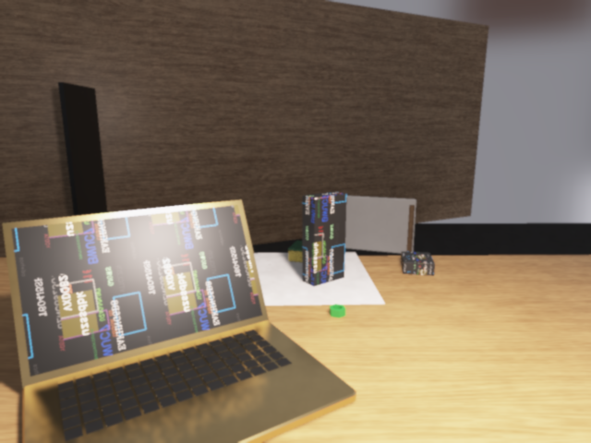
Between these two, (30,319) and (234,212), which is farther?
(234,212)

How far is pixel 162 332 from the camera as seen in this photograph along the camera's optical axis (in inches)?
23.28

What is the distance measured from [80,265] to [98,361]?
0.423 ft

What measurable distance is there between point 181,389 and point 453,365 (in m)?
0.356

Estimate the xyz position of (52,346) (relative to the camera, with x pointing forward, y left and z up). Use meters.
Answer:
(0.525, 0.305, -0.157)

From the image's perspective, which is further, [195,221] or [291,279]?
[291,279]

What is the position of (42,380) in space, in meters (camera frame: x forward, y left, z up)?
(0.511, 0.309, -0.194)

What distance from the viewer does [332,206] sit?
0.838 meters

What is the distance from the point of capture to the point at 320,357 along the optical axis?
58.7cm

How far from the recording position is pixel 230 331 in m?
0.636

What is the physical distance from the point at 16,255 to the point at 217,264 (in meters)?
0.265

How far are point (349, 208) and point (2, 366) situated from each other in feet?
6.432

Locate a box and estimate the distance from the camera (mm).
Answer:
(417, 263), 909 mm

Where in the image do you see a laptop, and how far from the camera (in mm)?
(154, 331), 587 mm

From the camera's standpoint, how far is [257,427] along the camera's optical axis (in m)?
0.433

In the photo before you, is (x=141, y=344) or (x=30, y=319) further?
(x=141, y=344)

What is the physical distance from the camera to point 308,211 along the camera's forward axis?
82.5 centimetres

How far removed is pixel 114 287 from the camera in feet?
1.895

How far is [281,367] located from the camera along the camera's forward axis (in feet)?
1.774
